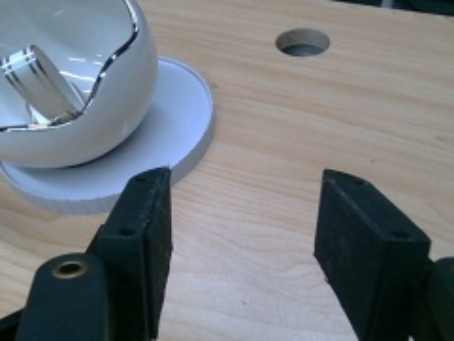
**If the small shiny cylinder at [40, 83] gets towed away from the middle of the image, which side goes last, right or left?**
right

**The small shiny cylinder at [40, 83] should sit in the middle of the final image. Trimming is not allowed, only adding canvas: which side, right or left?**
left

